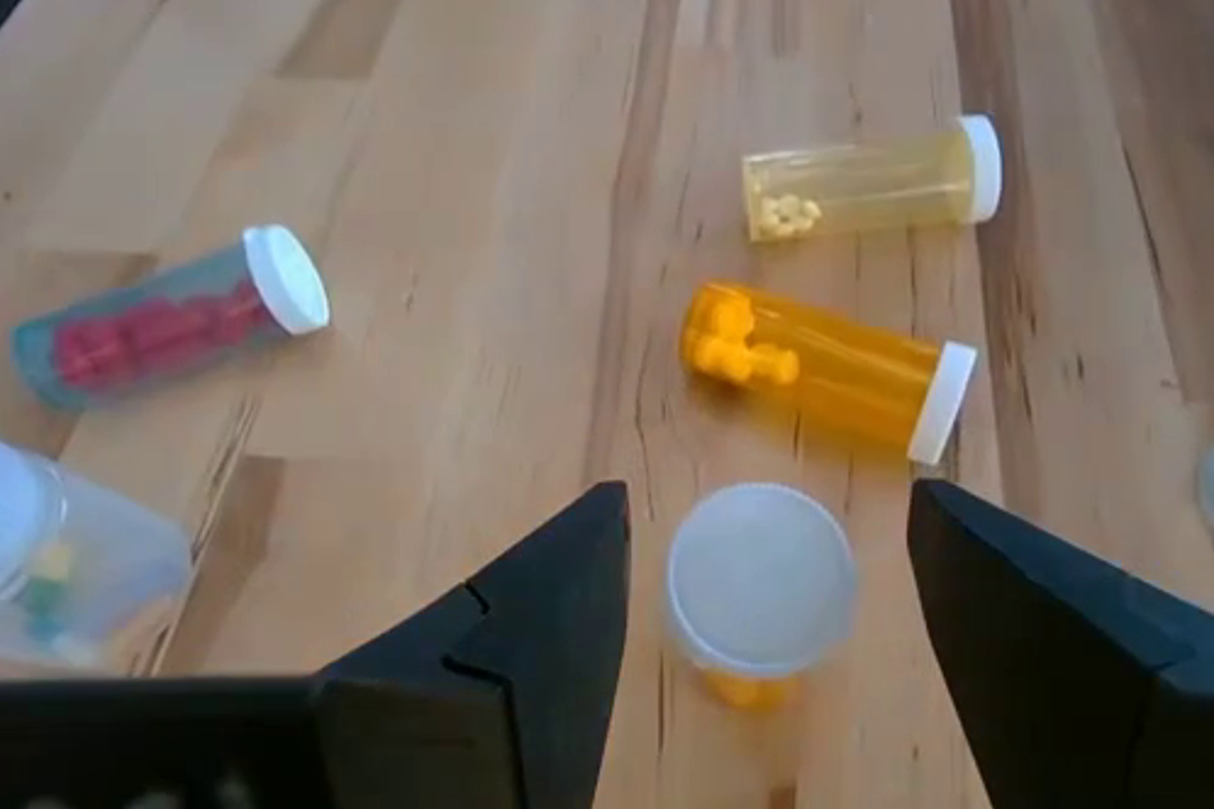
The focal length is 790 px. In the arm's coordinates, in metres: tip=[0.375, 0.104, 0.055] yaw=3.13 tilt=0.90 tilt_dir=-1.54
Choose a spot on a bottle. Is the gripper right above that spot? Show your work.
Bottle: pixel (873, 383)
Spot straight below the gripper: (776, 622)
Gap right in the picture ≈ 0.022 m
Gap up in the picture ≈ 0.047 m
Picture right, in the arm's axes = (cos(yaw), sin(yaw)) = (cos(3.13), sin(3.13)) = (-1.000, 0.012)
Picture up, in the arm's axes = (-sin(yaw), cos(yaw)) = (-0.012, -1.000)
Move = gap right × picture right + gap up × picture up = 0.022 × (-1.000, 0.012) + 0.047 × (-0.012, -1.000) = (-0.023, -0.047) m
Target = tip + move = (0.375, 0.104) + (-0.023, -0.047) = (0.352, 0.057) m
Distance to move = √((-0.023)² + (-0.047)²) = 0.052 m
Lined up (within 0.02 m)? 0.052 ≥ 0.02, so no
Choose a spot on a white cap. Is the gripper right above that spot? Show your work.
White cap: pixel (283, 269)
Spot straight below the gripper: (776, 622)
Gap right in the picture ≈ -0.112 m
Gap up in the picture ≈ 0.076 m
Picture right, in the arm's axes = (cos(yaw), sin(yaw)) = (cos(3.13), sin(3.13)) = (-1.000, 0.012)
Picture up, in the arm's axes = (-sin(yaw), cos(yaw)) = (-0.012, -1.000)
Move = gap right × picture right + gap up × picture up = -0.112 × (-1.000, 0.012) + 0.076 × (-0.012, -1.000) = (0.111, -0.077) m
Target = tip + move = (0.375, 0.104) + (0.111, -0.077) = (0.486, 0.027) m
Distance to move = √(0.111² + (-0.077)²) = 0.135 m
Lined up (within 0.02 m)? 0.135 ≥ 0.02, so no
